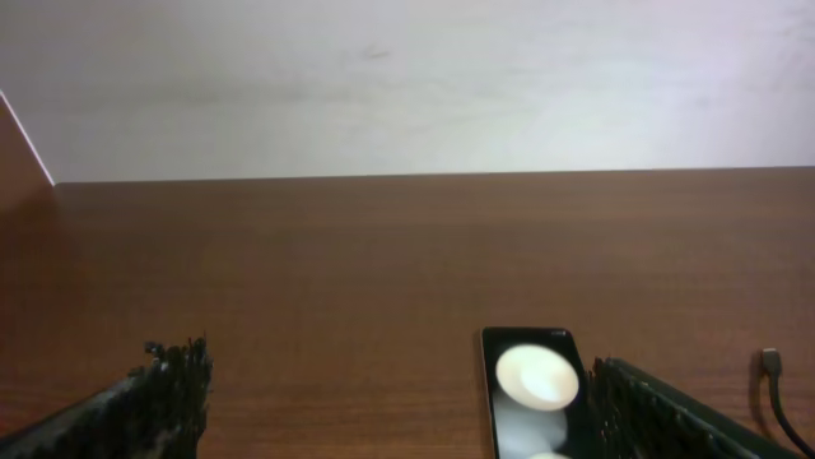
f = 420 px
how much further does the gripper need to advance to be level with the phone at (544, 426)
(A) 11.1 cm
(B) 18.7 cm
(A) 11.1 cm
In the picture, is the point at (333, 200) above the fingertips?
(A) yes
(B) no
(A) yes
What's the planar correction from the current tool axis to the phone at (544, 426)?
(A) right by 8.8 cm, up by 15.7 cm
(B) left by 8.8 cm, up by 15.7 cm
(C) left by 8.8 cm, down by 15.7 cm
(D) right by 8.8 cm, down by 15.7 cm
(D) right by 8.8 cm, down by 15.7 cm
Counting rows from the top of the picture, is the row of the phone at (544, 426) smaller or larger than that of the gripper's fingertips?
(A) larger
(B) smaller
(A) larger
